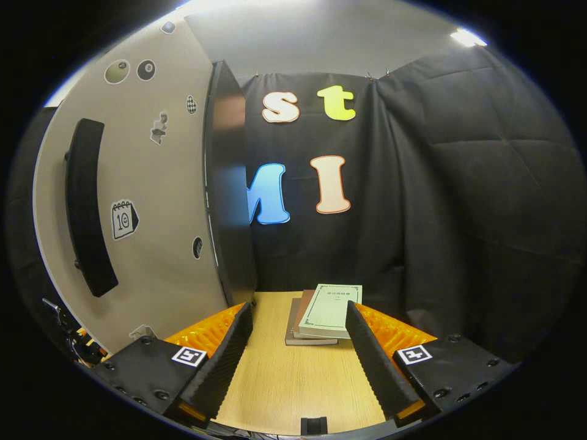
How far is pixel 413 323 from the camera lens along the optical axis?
1.803ft

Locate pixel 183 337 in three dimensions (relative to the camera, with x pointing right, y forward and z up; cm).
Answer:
(-6.3, 7.9, -7.5)

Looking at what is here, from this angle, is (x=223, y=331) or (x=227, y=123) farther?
(x=227, y=123)

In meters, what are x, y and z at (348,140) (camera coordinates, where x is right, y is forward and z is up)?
(0.245, 0.786, 0.403)

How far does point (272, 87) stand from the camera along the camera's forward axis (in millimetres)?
775

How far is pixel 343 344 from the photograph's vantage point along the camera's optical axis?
45.9 cm

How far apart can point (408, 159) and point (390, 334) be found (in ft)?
2.536

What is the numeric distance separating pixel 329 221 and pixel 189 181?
633 mm

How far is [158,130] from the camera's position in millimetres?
175

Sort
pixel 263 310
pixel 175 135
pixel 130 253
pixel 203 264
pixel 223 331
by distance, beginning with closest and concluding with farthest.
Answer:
pixel 223 331
pixel 130 253
pixel 175 135
pixel 203 264
pixel 263 310

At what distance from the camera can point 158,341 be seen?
62 millimetres

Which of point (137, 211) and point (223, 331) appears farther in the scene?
point (137, 211)

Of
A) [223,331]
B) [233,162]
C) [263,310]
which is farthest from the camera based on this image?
[263,310]

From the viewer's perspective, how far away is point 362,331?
0.318 ft

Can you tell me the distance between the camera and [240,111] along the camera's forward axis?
50.9 centimetres

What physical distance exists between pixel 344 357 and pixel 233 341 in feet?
1.657

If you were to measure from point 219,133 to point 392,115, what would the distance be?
0.767 m

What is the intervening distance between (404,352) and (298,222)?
768mm

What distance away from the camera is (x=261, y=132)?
796 mm

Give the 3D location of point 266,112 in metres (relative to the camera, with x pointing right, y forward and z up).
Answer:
(-0.129, 0.784, 0.569)

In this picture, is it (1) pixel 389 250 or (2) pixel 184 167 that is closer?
(2) pixel 184 167

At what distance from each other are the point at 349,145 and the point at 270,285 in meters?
0.799

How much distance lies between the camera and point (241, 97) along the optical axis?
50.6 cm
